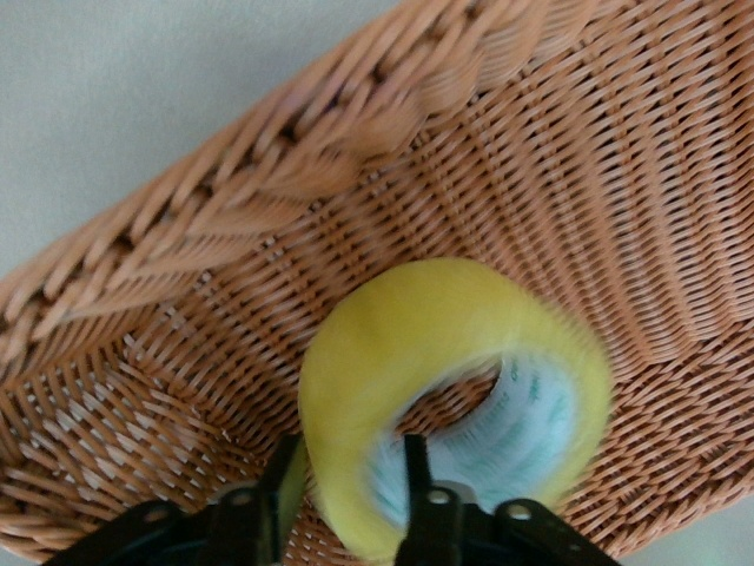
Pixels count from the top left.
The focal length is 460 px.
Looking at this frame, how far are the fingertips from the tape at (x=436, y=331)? The gap is 0.059 metres.
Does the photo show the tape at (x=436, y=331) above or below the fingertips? In the photo, the tape at (x=436, y=331) is above the fingertips.
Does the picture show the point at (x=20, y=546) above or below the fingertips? The point at (x=20, y=546) appears below the fingertips in the picture.
